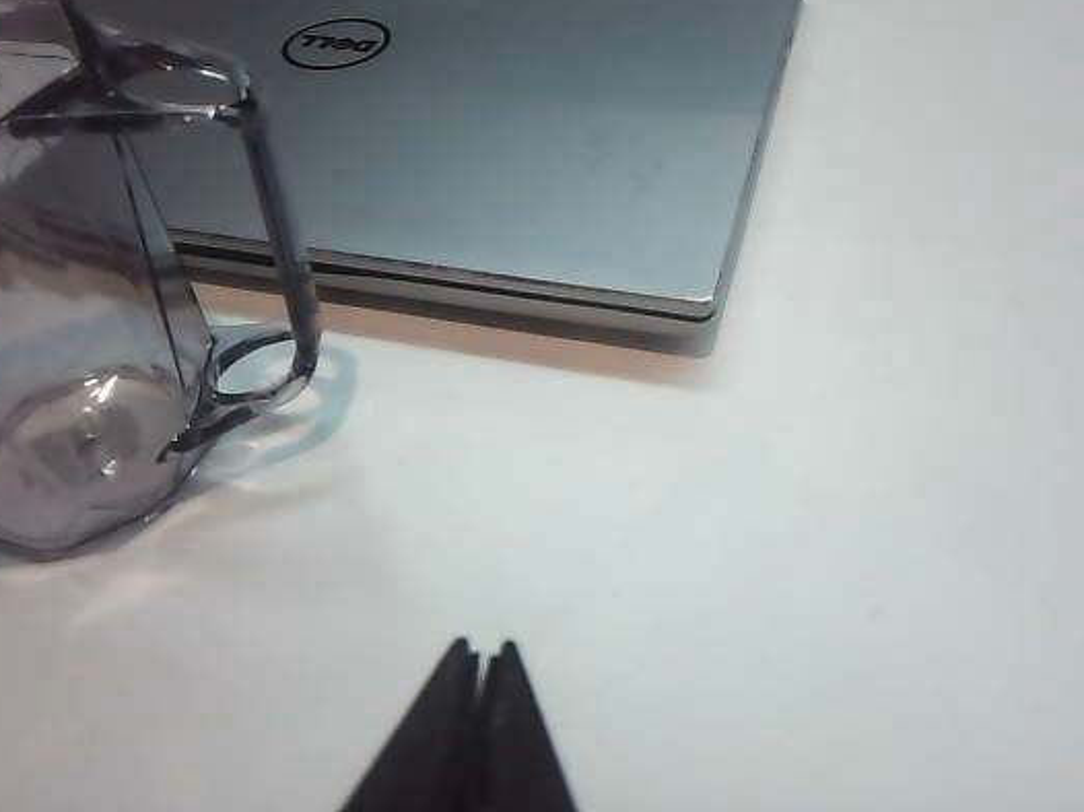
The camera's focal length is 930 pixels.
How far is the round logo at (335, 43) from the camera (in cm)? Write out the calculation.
Real size ~ 4.0 cm
Edges: (283, 54), (390, 33)
Size in the image = sqrt((390 - 283)**2 + (54 - 33)**2) = 109 px
Depth = focal length * real size / size in the image = 930 * 4.0 / 109 = 34.1 cm
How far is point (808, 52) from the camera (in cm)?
36.4
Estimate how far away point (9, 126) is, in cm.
15.6
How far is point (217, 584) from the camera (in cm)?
20.5
